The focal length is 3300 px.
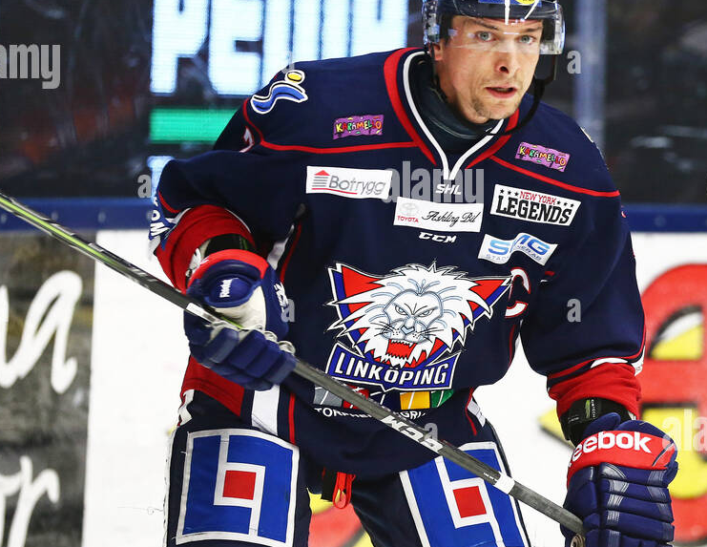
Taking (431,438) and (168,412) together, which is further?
(168,412)

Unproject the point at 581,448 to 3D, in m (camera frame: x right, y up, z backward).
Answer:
(0.43, -0.33, -6.19)

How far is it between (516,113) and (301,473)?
0.84 metres

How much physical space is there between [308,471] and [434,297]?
396 millimetres

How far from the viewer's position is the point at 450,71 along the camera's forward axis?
240 inches

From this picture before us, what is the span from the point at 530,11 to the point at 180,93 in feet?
10.3

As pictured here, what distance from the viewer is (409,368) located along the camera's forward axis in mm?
6127

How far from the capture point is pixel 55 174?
8753 millimetres

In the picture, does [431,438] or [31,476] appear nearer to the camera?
[431,438]

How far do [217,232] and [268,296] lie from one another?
0.27 metres

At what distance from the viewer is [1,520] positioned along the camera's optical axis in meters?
8.52

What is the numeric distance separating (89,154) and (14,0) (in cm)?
49

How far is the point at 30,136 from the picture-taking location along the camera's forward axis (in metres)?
8.71

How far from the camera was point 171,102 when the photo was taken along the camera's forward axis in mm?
8994

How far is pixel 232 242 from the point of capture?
5.94 metres

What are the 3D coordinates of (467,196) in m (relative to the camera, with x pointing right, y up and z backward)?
(0.21, 0.14, -6.10)

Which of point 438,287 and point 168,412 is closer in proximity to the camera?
point 438,287

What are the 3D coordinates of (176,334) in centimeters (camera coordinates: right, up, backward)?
(-48, -16, -888)

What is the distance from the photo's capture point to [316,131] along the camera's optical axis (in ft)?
19.8

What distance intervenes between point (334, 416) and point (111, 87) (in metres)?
2.94

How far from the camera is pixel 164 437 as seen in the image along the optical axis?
29.0 feet
